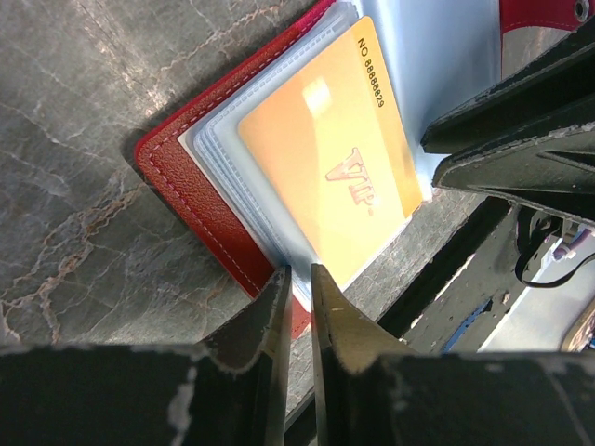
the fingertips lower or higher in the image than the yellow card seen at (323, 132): lower
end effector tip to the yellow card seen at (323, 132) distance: 5 centimetres
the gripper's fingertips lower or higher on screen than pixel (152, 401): higher
